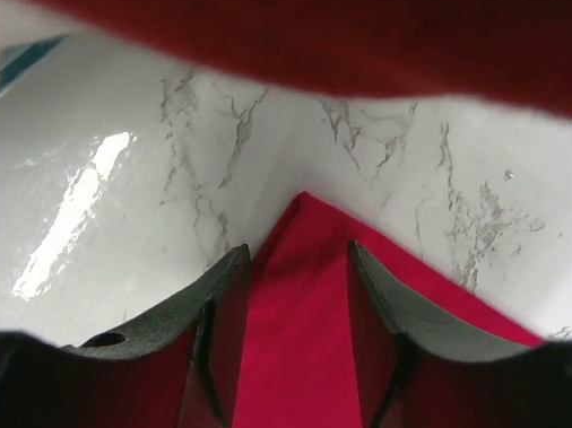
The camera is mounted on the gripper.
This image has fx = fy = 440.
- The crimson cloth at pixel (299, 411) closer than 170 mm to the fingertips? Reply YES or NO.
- YES
